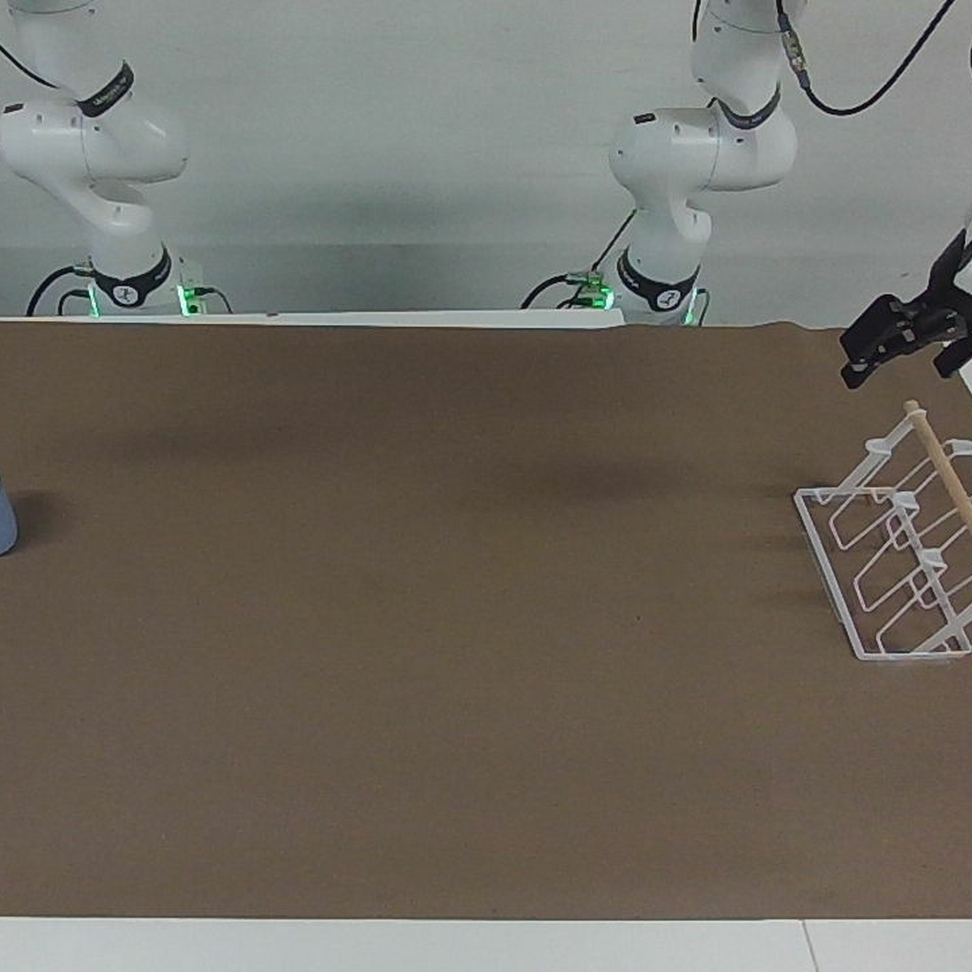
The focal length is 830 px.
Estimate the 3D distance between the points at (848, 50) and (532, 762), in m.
1.486
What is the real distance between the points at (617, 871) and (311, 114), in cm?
142.3
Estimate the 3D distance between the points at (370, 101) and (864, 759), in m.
1.375
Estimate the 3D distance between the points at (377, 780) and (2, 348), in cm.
82.1
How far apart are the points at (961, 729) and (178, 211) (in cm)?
163.8
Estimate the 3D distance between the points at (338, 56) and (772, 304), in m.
1.222
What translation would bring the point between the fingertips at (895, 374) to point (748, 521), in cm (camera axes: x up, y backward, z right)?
-14.5, -29.4, -0.4
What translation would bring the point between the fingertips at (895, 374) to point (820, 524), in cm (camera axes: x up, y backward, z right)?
-14.9, -29.0, 8.4
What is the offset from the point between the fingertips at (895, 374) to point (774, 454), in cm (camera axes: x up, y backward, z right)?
-5.8, -35.7, 5.8
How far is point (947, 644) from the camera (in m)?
0.953
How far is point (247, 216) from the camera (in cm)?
182.2
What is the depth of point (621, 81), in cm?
159.6
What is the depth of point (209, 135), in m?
1.656
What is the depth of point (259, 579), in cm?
99.1
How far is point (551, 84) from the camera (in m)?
1.600
